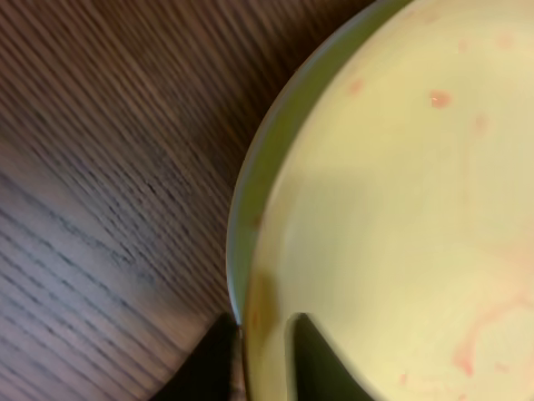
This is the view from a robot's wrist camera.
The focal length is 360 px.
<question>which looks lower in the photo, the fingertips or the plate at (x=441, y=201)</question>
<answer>the fingertips</answer>
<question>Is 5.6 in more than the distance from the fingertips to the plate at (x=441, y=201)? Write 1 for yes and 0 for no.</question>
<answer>1</answer>
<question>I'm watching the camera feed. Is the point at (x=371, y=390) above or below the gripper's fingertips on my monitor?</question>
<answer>below</answer>
